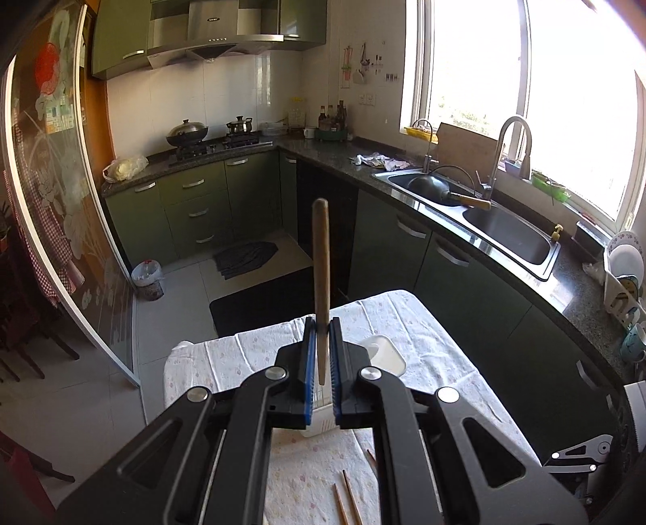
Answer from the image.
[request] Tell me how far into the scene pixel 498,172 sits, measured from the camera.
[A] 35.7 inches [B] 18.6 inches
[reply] [A]
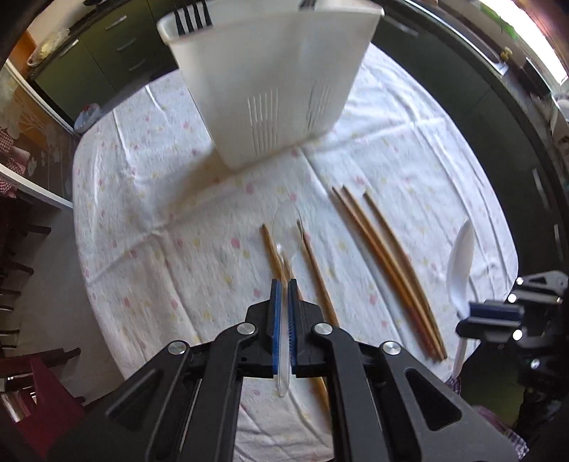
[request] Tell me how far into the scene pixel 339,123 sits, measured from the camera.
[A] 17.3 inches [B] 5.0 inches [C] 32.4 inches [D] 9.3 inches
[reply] [D]
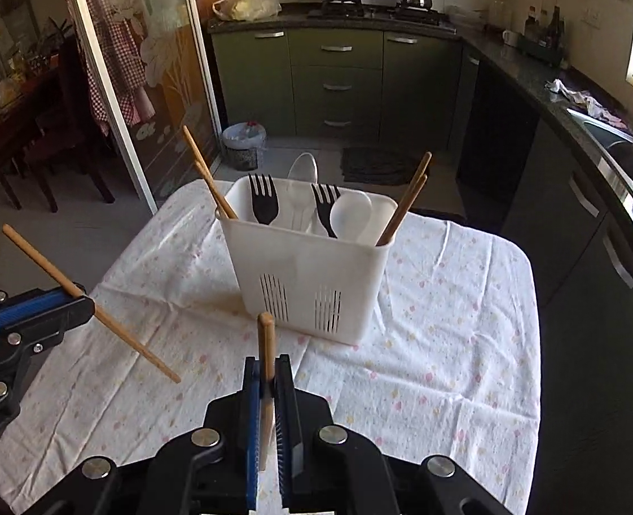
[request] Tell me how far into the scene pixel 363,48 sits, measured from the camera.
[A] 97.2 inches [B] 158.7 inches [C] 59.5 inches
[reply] [C]
